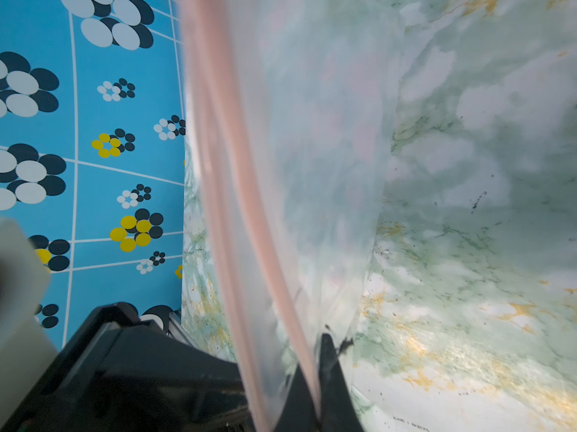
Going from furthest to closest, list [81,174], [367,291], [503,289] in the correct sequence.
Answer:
[81,174] → [367,291] → [503,289]

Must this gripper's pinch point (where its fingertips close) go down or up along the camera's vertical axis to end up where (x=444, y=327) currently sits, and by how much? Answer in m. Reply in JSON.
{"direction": "down", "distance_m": 0.023}

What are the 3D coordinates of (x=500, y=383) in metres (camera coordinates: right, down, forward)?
(0.128, 0.095, 0.136)

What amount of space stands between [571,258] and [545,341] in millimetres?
45

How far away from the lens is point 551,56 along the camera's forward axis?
12.0 cm

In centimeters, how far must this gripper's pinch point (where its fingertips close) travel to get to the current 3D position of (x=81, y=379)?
9.3

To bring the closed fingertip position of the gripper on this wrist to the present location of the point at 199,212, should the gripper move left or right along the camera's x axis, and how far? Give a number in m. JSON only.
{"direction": "left", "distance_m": 0.177}

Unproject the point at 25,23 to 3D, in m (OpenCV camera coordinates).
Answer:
(-0.440, -0.301, 0.443)

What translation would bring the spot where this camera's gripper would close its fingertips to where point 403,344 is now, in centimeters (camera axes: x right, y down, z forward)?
(8.0, 4.4, 8.5)

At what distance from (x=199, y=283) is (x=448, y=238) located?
42.4 cm

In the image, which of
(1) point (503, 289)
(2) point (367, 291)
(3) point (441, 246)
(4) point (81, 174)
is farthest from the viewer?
(4) point (81, 174)

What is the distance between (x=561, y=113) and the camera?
0.384 ft

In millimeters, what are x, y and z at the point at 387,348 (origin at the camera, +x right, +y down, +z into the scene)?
(80, 100, 190)

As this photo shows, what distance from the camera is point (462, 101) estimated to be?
15.2cm

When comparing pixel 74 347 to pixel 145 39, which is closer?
pixel 74 347

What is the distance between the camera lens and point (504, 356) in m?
0.135

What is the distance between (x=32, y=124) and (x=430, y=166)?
2.065 ft

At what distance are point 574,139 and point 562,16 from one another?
0.213 feet

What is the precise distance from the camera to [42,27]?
455 millimetres

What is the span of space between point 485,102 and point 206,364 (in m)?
0.209

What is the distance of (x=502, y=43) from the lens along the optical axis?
0.445ft

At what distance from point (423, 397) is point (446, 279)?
84mm

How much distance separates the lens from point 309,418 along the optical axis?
0.192 feet

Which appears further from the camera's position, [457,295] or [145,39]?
[145,39]

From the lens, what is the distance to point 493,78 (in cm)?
13.9

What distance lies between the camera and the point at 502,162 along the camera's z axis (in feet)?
0.446
